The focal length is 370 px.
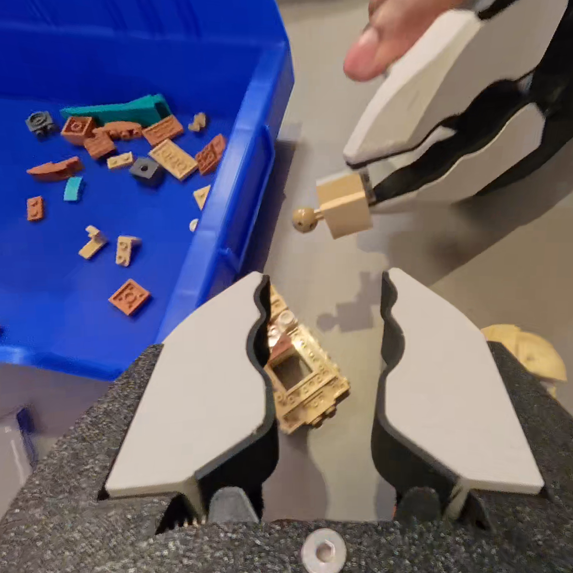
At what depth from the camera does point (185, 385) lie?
0.271 ft

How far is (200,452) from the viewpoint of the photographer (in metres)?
0.068

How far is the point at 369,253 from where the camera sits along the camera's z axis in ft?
0.702

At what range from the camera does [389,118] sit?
12.3cm

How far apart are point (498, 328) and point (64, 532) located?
149 millimetres

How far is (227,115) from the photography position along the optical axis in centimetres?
27.0

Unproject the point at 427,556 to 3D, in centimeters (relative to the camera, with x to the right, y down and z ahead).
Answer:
(1.9, 3.6, 4.6)

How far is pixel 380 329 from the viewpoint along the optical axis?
0.193 meters

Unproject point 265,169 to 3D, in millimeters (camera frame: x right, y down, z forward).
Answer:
(-10, -64, 211)

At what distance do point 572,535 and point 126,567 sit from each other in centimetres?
6.3

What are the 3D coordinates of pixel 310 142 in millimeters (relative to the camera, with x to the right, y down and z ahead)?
(19, -97, 256)

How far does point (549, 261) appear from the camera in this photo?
0.635ft

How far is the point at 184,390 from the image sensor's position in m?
0.081

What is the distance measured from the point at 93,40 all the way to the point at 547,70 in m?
0.258

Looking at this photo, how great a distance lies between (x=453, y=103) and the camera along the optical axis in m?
0.124
